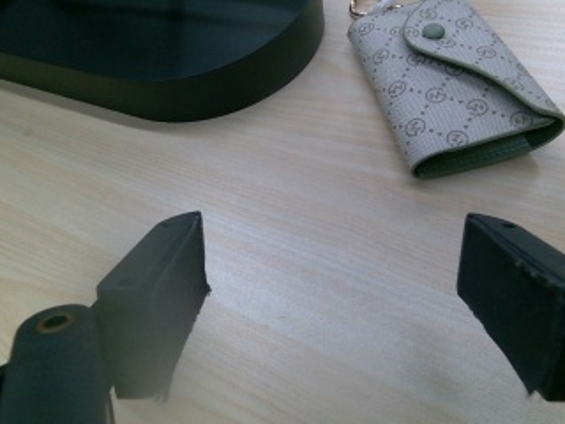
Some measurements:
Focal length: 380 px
Out of the pouch at pixel <456, 80> and the tray wall at pixel <143, 83>, the one further from the camera is the tray wall.
Between the surface at <394, 255> and the surface at <302, 140>, the more distant from the lens is the surface at <302, 140>.
The depth of the surface at <150, 22> is 27 cm.
